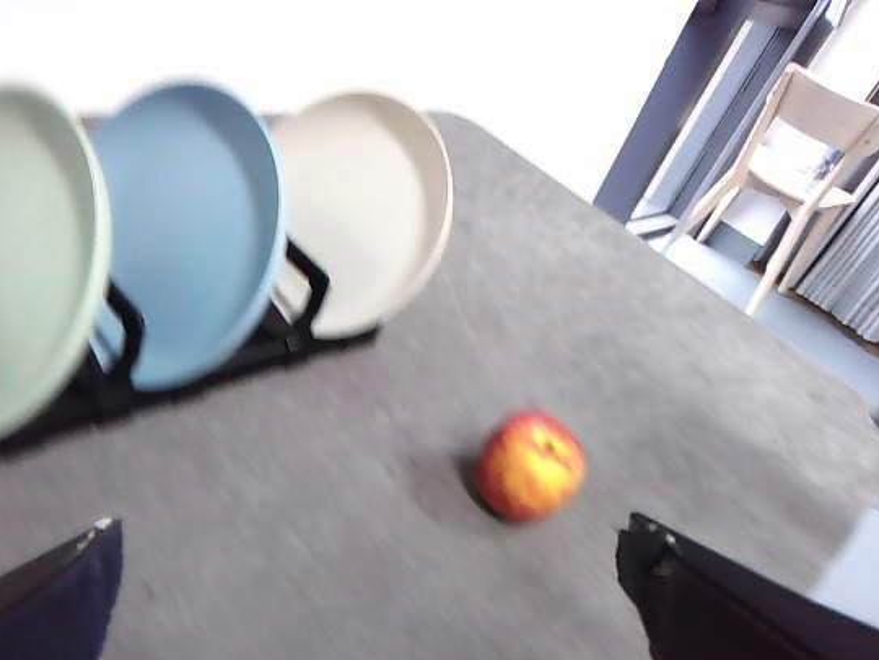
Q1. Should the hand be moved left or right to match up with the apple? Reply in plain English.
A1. Right!

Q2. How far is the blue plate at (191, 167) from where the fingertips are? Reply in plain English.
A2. The blue plate is 0.430m away.

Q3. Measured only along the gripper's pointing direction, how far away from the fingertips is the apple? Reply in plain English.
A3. 0.337m along the approach axis.

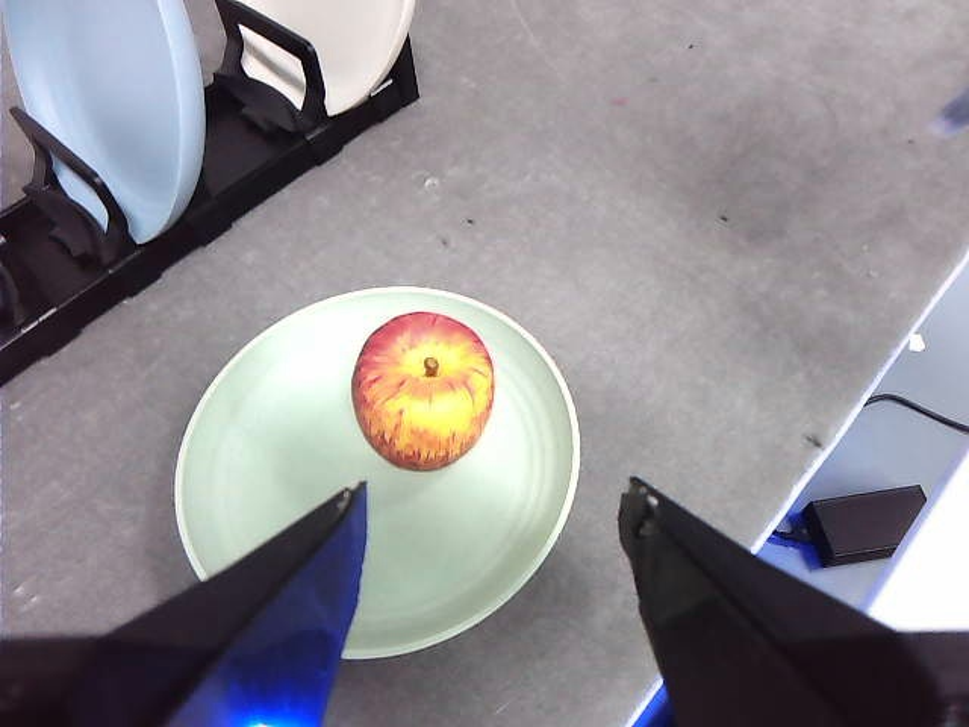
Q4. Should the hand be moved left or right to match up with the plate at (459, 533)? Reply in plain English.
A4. Left!

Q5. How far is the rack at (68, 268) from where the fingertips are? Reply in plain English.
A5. The rack is 0.415m away.

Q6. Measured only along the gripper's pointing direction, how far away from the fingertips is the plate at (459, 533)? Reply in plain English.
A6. 0.173m along the approach axis.

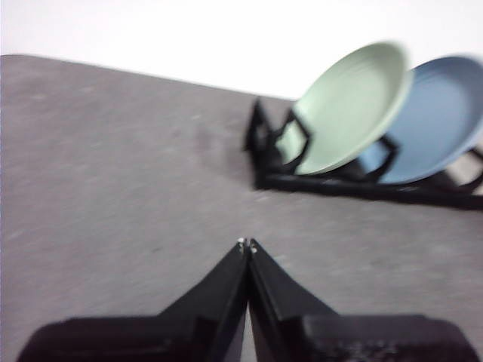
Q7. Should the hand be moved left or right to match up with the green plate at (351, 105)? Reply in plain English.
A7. Right!

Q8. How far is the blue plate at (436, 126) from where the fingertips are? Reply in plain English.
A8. The blue plate at (436, 126) is 0.423m away.

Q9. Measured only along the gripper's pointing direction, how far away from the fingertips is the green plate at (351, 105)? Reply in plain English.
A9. 0.361m along the approach axis.

